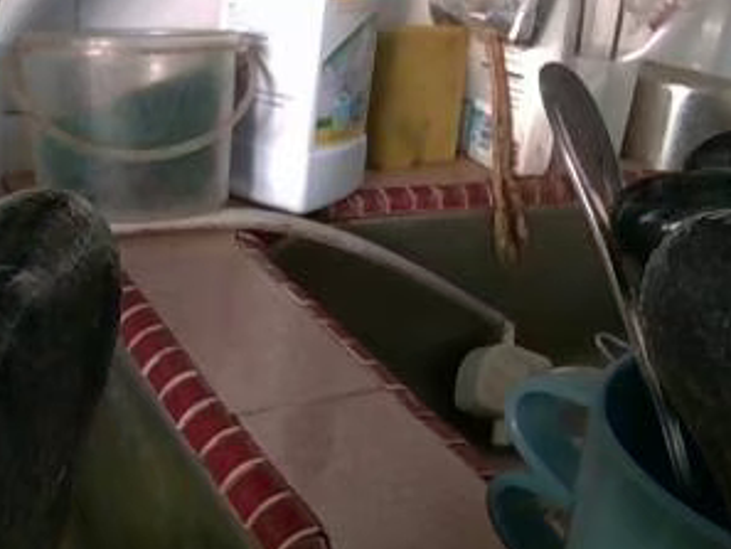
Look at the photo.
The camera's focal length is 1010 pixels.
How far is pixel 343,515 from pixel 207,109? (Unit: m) 0.238 metres
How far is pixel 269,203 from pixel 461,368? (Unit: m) 0.183 metres
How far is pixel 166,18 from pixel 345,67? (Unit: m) 0.116 metres
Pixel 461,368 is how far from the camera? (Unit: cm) 64.8 centimetres
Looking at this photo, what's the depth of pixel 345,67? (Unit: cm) 52.9 centimetres
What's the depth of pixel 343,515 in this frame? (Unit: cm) 31.2 centimetres
